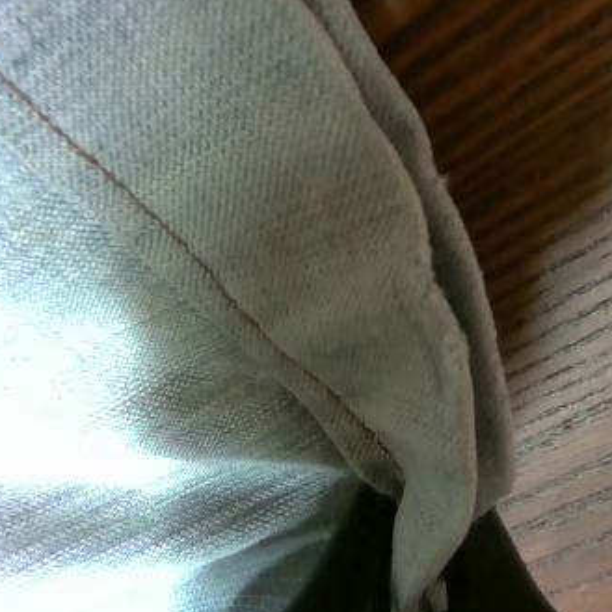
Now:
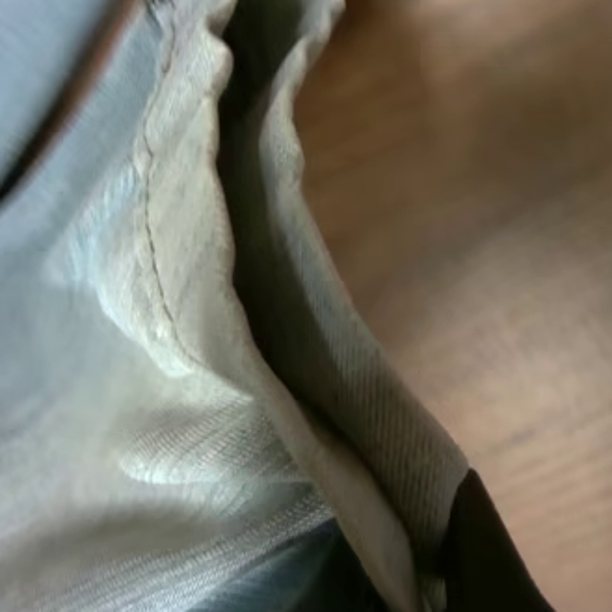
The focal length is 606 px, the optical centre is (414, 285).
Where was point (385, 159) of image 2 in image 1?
out of view
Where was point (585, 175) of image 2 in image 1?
out of view
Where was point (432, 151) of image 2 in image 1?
out of view
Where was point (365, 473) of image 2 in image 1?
on the gripper
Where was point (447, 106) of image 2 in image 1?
out of view
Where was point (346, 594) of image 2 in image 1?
on the gripper
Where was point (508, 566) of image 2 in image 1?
on the gripper
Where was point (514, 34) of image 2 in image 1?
out of view
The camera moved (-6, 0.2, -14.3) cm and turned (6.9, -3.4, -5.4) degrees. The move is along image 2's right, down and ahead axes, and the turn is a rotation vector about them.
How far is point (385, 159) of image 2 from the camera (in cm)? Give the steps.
Same point in image 1: out of view, so can't triangulate
Estimated depth ≈ 20.3 cm
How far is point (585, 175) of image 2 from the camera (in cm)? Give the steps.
Same point in image 1: out of view, so can't triangulate
Estimated depth ≈ 19.6 cm
